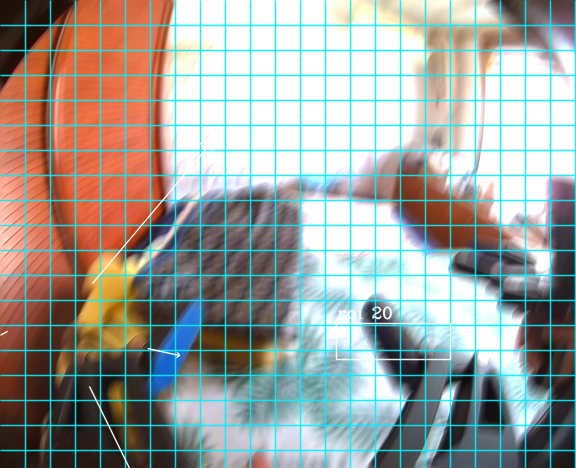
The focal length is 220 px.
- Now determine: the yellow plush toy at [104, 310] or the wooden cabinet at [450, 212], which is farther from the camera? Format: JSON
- {"value": "wooden cabinet"}
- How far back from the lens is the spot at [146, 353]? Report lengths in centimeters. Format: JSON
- {"value_cm": 6}
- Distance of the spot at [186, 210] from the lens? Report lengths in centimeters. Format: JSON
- {"value_cm": 104}
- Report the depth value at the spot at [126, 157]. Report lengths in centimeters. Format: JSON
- {"value_cm": 68}
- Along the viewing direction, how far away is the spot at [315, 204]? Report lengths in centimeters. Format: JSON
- {"value_cm": 133}
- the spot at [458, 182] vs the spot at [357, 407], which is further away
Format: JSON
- {"value": "spot at [458, 182]"}
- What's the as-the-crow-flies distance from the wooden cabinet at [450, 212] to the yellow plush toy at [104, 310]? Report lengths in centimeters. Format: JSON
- {"value_cm": 193}
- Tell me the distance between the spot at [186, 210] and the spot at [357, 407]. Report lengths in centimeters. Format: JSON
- {"value_cm": 108}
